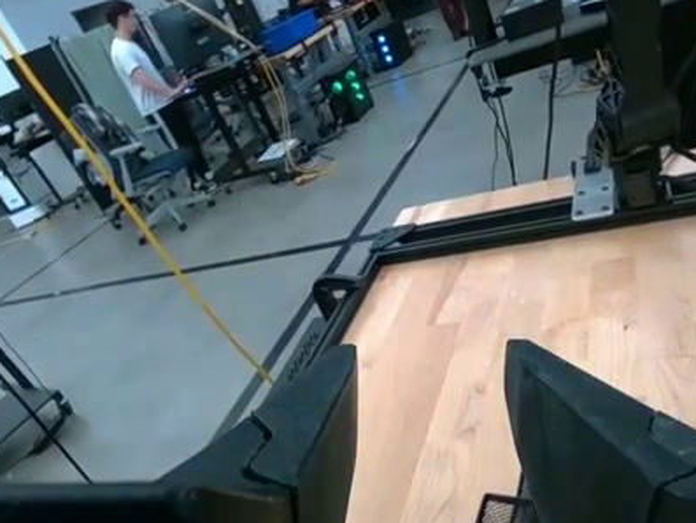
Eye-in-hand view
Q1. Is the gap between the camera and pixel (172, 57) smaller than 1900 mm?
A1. nope

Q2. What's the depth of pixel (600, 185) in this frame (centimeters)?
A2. 72.5 cm

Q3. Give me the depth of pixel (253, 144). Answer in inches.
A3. 186.7 in

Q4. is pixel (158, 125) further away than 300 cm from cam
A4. yep

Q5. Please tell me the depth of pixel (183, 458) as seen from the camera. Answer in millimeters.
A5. 2042 mm

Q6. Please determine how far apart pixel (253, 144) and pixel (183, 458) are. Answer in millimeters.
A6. 3179 mm

